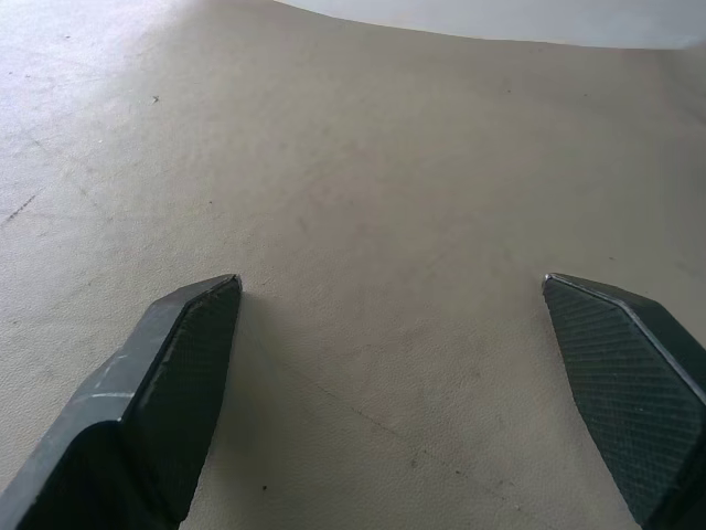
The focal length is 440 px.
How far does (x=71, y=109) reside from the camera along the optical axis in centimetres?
13.4

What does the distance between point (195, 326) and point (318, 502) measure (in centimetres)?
3.9

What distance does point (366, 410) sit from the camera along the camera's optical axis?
89mm

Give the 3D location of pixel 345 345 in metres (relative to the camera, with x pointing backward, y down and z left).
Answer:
(-0.095, 0.017, 0.001)

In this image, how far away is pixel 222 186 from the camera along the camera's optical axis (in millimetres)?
122

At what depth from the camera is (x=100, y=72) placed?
0.474 ft

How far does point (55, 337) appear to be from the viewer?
0.308ft

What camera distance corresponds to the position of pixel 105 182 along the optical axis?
0.119 m

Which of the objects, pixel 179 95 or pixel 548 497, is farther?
pixel 179 95

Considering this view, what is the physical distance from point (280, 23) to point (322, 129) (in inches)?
2.28

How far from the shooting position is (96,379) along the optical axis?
0.061 m

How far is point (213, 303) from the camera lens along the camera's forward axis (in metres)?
0.085

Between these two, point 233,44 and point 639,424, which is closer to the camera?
point 639,424

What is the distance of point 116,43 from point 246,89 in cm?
5.5

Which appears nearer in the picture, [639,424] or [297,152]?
[639,424]

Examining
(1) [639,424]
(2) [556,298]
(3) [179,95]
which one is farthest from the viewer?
(3) [179,95]

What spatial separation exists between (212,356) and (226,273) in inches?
1.18

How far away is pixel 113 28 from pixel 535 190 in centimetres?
15.9

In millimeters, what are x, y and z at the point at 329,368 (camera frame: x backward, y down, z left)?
(-93, 22, 4)

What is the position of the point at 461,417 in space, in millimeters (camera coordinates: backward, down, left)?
(-90, 32, -23)

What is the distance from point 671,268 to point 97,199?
15.3cm

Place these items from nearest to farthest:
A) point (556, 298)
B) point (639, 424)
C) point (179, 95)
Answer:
1. point (639, 424)
2. point (556, 298)
3. point (179, 95)

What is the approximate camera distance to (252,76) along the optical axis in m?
0.146
